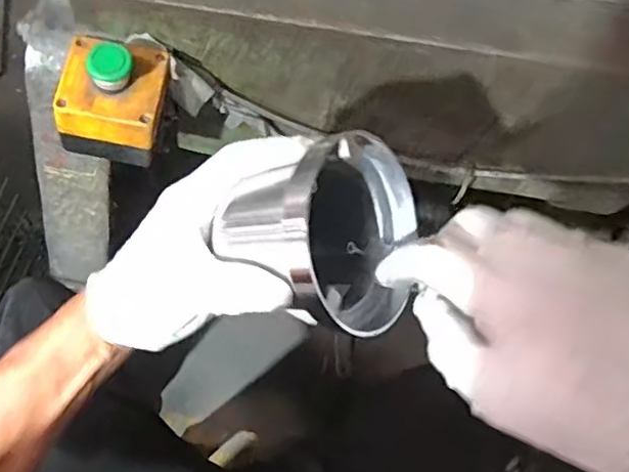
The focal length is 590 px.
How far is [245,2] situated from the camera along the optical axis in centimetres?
43.8

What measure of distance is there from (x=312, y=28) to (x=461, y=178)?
250 millimetres

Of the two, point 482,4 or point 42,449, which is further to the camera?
point 482,4

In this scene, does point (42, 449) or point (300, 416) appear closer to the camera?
point (42, 449)

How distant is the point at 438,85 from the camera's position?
0.510 m

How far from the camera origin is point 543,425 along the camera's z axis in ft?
0.839

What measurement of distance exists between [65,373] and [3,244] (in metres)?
0.651

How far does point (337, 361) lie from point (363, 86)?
76.1 cm

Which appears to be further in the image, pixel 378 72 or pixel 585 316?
pixel 378 72

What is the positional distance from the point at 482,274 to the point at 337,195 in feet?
0.272

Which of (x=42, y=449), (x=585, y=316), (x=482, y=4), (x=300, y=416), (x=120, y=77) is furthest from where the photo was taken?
(x=300, y=416)

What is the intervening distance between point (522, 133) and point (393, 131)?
108 millimetres

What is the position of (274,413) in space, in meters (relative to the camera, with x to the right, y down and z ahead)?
(-0.085, 0.341, 1.140)

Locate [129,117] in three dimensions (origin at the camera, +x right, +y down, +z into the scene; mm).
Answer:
(-142, -90, 428)

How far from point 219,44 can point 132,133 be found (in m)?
0.104

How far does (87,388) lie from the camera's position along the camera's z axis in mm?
325

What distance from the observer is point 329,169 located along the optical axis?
29.8 centimetres

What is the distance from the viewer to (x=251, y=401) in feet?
3.674

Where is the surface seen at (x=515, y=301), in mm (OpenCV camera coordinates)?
(73, 25, 244)

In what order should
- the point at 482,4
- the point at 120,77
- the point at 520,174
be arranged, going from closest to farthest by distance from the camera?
1. the point at 120,77
2. the point at 482,4
3. the point at 520,174

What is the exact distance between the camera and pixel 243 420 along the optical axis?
43.94 inches

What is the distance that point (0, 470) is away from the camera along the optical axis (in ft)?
0.995

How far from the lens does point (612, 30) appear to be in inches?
19.38
